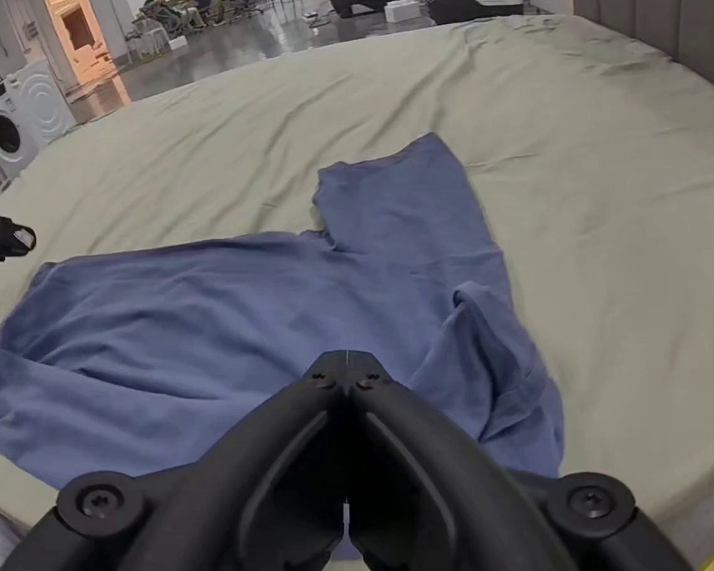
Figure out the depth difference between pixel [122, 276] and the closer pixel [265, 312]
around 5.7 centimeters
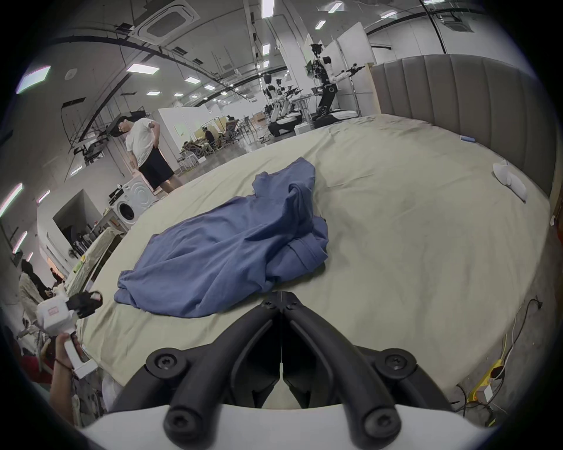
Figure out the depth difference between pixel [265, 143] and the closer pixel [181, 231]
around 323.1 centimeters
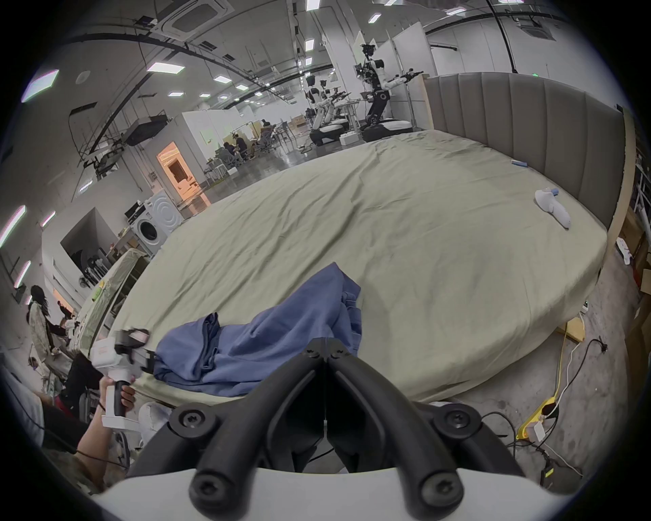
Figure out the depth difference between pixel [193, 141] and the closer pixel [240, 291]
around 470.0 centimeters
